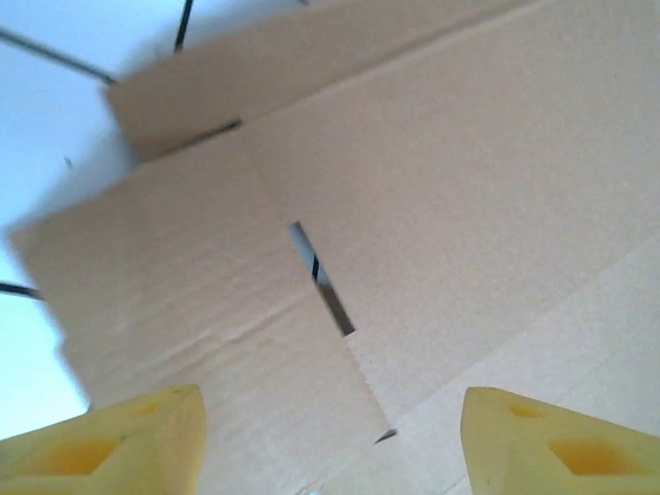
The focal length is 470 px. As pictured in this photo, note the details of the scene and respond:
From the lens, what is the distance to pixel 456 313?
0.846ft

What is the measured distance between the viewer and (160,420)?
0.07m

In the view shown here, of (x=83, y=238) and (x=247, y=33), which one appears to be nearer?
(x=83, y=238)

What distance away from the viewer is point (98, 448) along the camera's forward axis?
0.07 m

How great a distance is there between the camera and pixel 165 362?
0.20 m

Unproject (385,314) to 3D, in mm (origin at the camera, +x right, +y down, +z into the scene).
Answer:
(29, 34, 241)

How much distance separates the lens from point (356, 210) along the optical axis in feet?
0.79

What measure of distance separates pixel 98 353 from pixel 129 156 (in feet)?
0.29

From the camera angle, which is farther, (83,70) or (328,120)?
(328,120)

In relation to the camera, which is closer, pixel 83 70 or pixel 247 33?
pixel 83 70

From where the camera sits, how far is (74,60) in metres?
0.20

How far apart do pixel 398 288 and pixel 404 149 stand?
7.5cm

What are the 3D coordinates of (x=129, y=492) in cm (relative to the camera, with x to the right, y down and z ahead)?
(-2.6, 3.2, 6.2)

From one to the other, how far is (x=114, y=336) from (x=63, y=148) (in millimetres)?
83

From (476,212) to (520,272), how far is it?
0.153ft

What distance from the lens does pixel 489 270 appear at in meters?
0.27

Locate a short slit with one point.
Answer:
(326,293)

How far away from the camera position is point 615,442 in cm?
7.1
